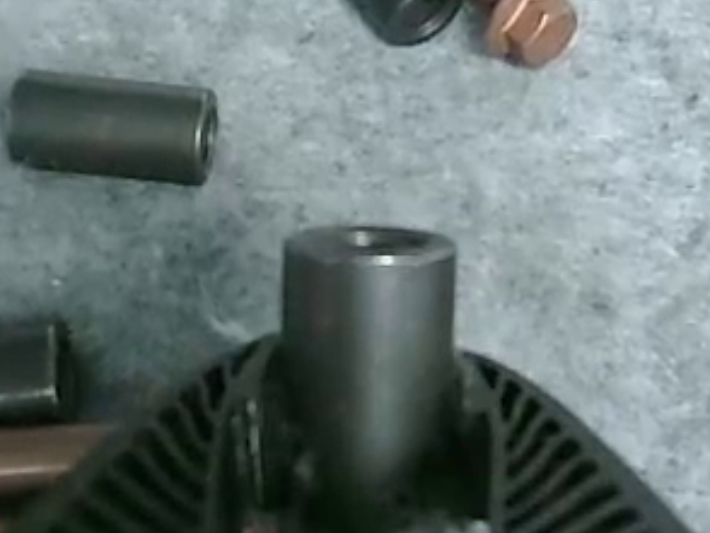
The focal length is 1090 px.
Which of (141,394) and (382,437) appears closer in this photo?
(382,437)

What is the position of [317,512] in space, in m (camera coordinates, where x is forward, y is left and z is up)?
(0.120, 0.004, -0.026)

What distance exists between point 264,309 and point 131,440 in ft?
0.254

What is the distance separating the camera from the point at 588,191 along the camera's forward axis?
0.199 meters

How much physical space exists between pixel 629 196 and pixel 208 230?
77 millimetres

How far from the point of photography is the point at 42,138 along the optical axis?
0.611 feet

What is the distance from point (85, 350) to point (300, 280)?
2.88 inches

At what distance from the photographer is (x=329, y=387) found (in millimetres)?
117

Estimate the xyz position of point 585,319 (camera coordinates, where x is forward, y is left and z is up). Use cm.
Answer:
(18.6, -4.0, -0.9)

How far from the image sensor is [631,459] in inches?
6.89

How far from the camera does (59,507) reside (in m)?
0.097

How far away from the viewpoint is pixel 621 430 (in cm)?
17.7

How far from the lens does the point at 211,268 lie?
0.617 ft

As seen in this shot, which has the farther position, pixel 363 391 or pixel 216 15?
pixel 216 15

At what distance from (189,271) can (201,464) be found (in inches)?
3.29

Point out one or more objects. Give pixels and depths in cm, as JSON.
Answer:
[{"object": "upright black cylindrical metal sleeve", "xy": [368, 336], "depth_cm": 11.5}]

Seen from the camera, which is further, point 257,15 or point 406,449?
point 257,15

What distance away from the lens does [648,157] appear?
20.3cm
